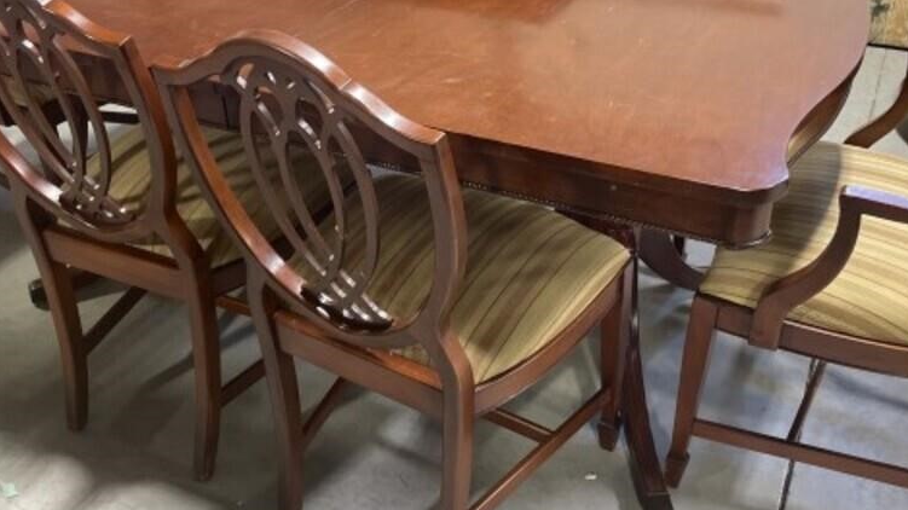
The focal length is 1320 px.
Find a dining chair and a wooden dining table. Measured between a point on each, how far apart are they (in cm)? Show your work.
Dining chair: pixel (403, 276), depth ~ 217.2 cm
Wooden dining table: pixel (530, 65), depth ~ 213.8 cm
Gap in the image plane ~ 40.0 cm
Depth gap = 217.2 - 213.8 = 3.4 cm
Straight-line distance = sqrt(gap in the image plane**2 + depth gap**2) = sqrt(40.0**2 + 3.4**2) = 40.1 cm
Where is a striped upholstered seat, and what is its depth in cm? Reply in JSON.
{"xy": [499, 271], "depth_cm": 219.0}
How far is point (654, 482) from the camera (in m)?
2.429
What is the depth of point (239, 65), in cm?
183.1
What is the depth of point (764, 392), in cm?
271.4
